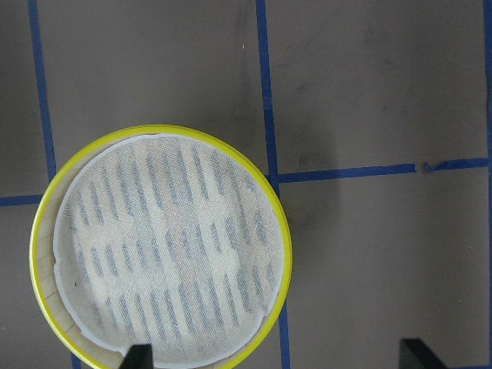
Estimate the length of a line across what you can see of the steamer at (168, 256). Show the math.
Physical size ≈ 22.1 cm
Endpoints: (33, 225), (288, 285)
Apparent size = sqrt((288 - 33)^2 + (285 - 225)^2) = 262 px
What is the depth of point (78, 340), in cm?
36.2
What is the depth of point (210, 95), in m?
0.44
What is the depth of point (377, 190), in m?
0.44
